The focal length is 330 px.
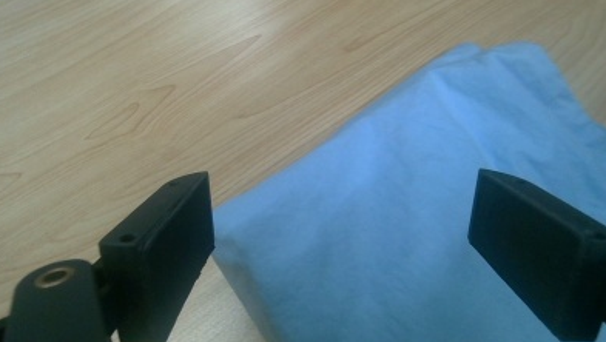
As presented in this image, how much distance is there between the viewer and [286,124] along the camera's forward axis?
20.4 centimetres

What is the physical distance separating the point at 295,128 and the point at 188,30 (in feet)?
0.392

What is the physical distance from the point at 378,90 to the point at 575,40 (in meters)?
0.158

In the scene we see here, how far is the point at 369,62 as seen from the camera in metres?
0.229

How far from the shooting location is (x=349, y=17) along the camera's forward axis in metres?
0.251

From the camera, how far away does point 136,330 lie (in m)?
0.066

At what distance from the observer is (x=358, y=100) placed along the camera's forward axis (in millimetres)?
213

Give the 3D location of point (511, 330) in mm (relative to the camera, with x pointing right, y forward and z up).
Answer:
(91, 145, -70)

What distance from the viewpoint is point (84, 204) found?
179 mm

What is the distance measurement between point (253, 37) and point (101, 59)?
0.107 m

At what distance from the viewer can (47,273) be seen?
0.202 feet

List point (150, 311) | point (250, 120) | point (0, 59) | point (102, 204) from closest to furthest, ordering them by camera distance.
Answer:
point (150, 311) → point (102, 204) → point (250, 120) → point (0, 59)

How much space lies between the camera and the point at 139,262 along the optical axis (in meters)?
0.062

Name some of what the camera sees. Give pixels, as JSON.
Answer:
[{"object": "blue cloth", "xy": [460, 216]}]

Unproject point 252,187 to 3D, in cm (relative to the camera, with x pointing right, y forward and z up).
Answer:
(-2.8, 18.4, -0.9)

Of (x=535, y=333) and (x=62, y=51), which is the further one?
(x=62, y=51)

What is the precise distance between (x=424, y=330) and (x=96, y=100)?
22.9 centimetres

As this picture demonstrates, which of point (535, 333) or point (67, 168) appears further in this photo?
point (67, 168)
